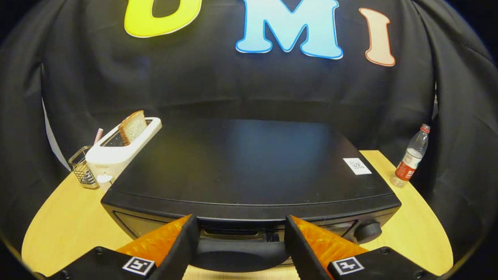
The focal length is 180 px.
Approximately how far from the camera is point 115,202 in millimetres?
124

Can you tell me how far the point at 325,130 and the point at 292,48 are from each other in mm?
352

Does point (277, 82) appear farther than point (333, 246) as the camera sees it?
Yes

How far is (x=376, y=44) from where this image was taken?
17.70 inches

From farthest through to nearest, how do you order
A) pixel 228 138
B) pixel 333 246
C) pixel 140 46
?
pixel 140 46 → pixel 228 138 → pixel 333 246

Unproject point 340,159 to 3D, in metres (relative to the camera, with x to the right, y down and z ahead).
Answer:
(0.118, 0.028, 0.210)

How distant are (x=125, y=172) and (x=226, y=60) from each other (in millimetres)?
451

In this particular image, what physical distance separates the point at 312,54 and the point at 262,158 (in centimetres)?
47.2

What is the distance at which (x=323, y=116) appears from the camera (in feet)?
1.942

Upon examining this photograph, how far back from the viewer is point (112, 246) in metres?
0.206

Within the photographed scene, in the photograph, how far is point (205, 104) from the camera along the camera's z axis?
1.785 feet

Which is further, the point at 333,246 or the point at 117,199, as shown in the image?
the point at 117,199

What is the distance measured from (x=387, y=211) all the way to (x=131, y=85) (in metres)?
0.696

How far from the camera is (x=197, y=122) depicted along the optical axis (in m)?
0.313

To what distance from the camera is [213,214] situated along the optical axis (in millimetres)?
129

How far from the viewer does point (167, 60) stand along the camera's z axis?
1.519 feet

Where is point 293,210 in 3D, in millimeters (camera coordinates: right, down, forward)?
(37, 66, 136)

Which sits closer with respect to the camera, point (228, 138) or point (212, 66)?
point (228, 138)

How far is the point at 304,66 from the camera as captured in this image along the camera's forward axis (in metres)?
0.510

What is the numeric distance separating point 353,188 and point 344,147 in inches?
3.90

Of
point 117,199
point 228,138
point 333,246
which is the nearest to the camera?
point 333,246

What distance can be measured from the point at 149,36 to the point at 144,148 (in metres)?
0.456

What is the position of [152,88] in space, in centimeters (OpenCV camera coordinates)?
(-30.5, -19.1, 49.8)
